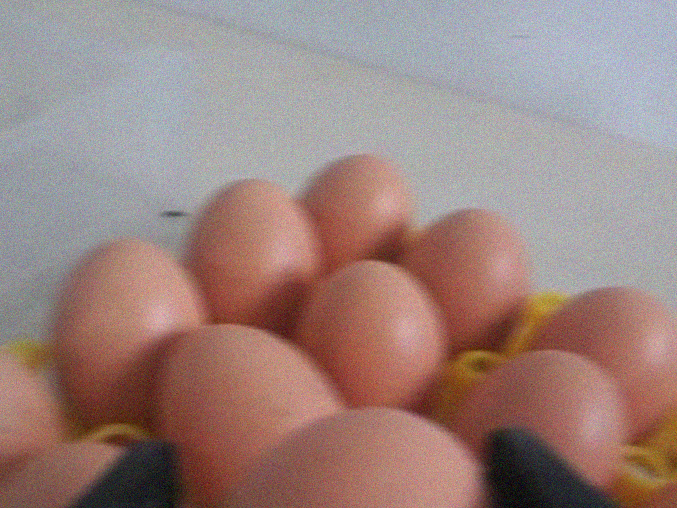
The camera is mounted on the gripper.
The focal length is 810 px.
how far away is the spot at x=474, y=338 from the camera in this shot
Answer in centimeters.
23.5 centimeters
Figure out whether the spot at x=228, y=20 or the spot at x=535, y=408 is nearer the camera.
the spot at x=535, y=408
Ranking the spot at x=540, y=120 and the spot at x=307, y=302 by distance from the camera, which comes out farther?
the spot at x=540, y=120
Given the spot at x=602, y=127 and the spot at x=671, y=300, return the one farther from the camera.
the spot at x=602, y=127
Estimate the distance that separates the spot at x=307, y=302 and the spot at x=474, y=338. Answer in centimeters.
5.0 centimeters
